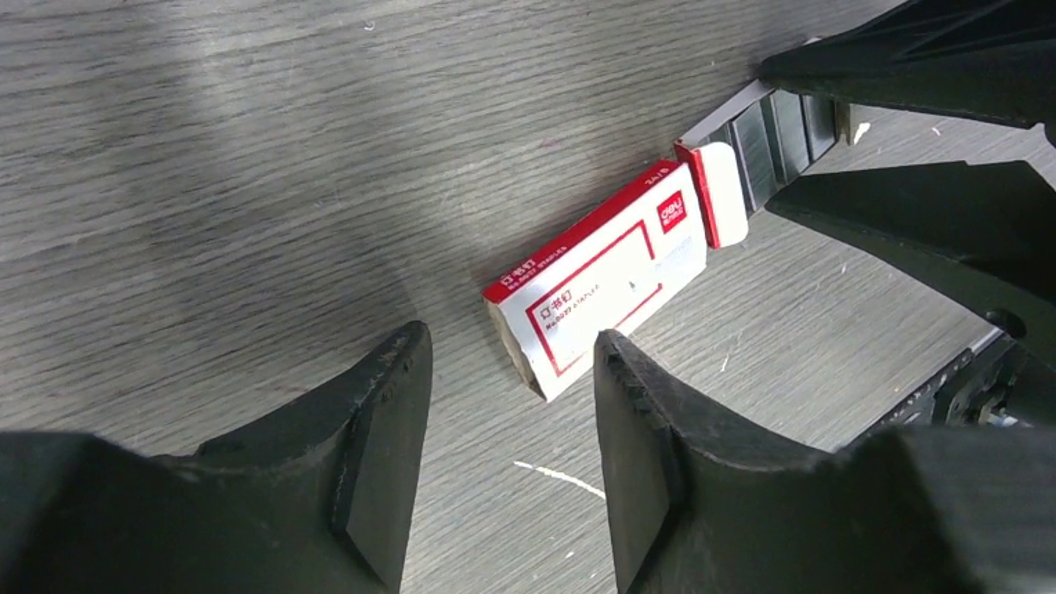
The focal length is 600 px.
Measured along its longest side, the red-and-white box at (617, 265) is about 7.1 centimeters.
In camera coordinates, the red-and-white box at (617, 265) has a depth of 16.5 centimeters.
